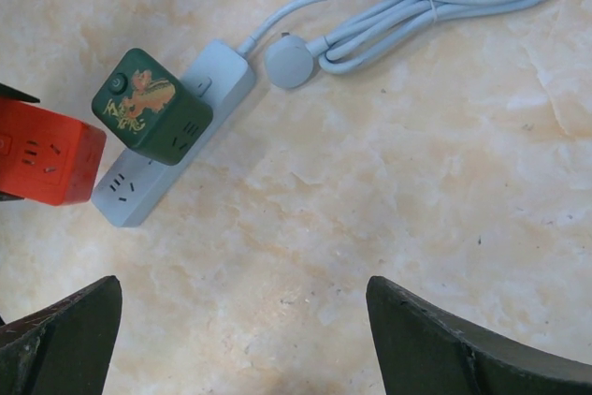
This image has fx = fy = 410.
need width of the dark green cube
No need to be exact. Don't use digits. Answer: seventy-two millimetres
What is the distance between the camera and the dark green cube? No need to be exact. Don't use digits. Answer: two hundred sixty-six millimetres
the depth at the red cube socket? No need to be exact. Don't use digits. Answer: two hundred fifty-nine millimetres
